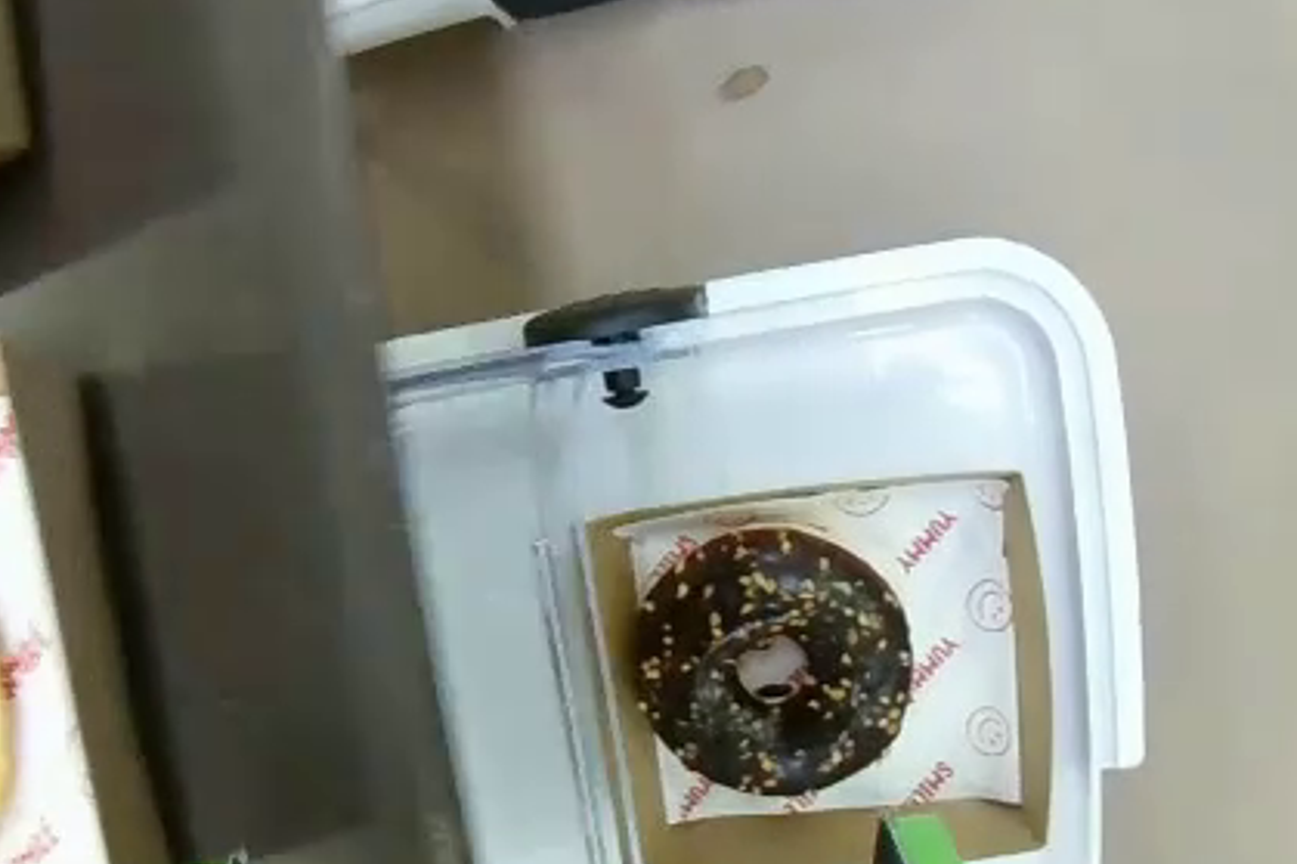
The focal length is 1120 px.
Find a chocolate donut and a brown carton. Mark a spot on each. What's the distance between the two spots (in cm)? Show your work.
Chocolate donut: pixel (772, 608), depth ~ 34.8 cm
Brown carton: pixel (828, 840), depth ~ 37.4 cm
Gap across the image ~ 8.9 cm
Depth gap = 37.4 - 34.8 = 2.6 cm
Total distance = sqrt(gap across the image**2 + depth gap**2) = sqrt(8.9**2 + 2.6**2) = 9.3 cm
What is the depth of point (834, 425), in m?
0.358
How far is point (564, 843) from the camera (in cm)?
42.3
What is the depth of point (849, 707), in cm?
34.9
